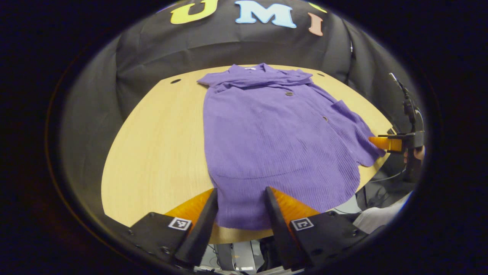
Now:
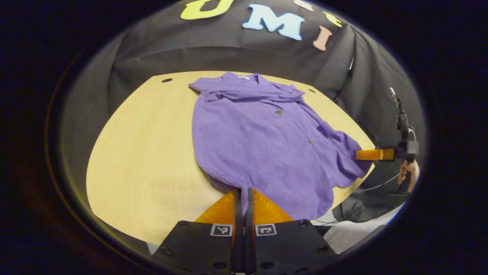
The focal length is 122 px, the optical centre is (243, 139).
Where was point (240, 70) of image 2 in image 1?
[246, 63]
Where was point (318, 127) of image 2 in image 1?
[332, 105]
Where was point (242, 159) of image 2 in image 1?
[255, 139]
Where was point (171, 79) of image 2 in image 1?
[180, 79]
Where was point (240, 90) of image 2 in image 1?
[247, 78]
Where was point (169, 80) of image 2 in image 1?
[178, 81]
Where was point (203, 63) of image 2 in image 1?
[207, 61]
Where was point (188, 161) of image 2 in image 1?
[201, 146]
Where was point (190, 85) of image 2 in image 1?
[198, 81]
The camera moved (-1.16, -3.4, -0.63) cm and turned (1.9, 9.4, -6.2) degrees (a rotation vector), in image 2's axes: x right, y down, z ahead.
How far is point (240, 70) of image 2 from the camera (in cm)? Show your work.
Same point in image 1: (246, 63)
Lens distortion: too large to triangulate
Depth ≈ 68.7 cm
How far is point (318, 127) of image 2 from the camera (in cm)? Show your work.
Same point in image 1: (332, 105)
Lens distortion: too large to triangulate
Depth ≈ 33.5 cm
